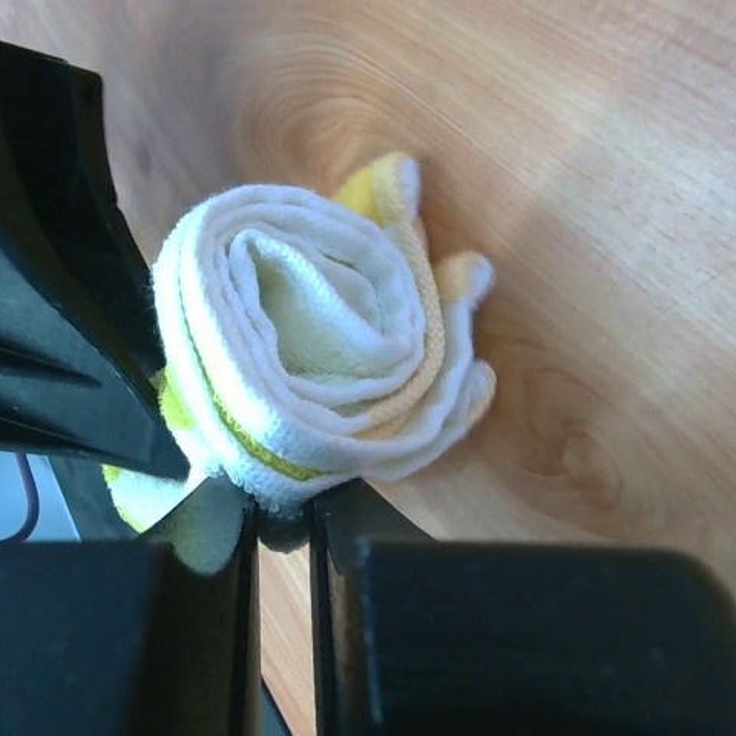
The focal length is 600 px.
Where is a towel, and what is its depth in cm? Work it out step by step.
Location: (322, 368)
Edge pixels: (294, 188), (356, 475)
Apparent span = √((356 − 294)² + (475 − 188)²) = 294 px
Real span ≈ 5.5 cm
Depth = focal length × real span / apparent span = 600 × 5.5 / 294 = 11.2 cm
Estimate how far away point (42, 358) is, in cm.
15.7
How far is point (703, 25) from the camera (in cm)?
9.1
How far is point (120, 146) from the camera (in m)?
0.26
